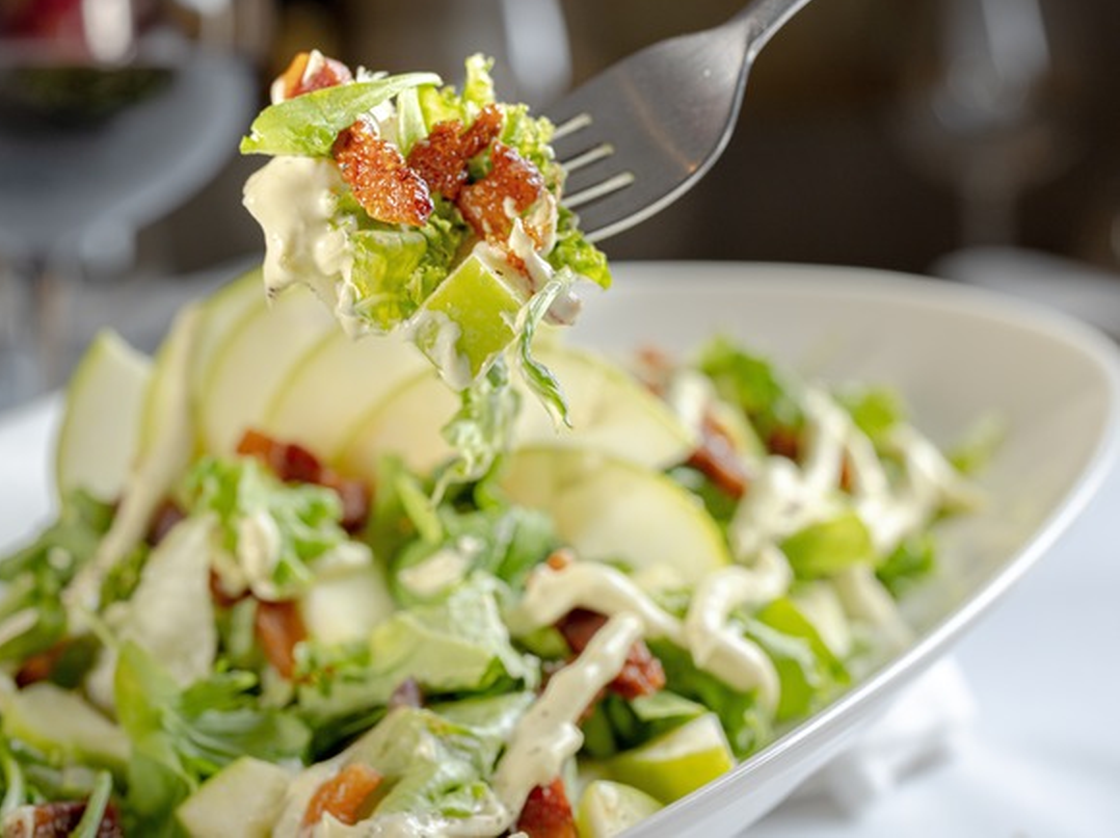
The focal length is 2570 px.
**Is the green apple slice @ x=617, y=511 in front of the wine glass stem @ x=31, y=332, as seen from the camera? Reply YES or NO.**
YES

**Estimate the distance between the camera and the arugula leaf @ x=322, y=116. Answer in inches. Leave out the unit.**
17.4

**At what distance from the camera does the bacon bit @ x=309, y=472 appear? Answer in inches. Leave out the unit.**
22.9

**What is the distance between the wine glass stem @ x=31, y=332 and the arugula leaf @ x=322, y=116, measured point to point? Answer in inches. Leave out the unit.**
12.8

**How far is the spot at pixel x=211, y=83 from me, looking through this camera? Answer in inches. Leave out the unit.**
27.8

